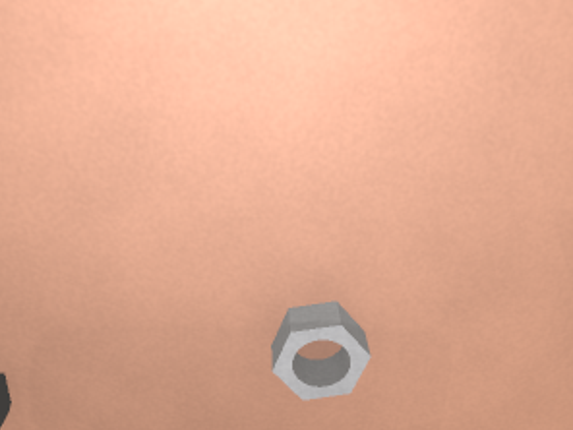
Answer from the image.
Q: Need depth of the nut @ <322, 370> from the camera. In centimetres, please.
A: Close to 10.1 centimetres.
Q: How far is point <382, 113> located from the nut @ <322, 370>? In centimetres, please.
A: roughly 4.1 centimetres
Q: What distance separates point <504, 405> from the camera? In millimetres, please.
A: Close to 110 millimetres.
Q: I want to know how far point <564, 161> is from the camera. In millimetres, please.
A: It's 91 millimetres away.
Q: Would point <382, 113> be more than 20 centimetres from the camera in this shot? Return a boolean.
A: False
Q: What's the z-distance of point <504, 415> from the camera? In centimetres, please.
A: Looks like 11.0 centimetres.
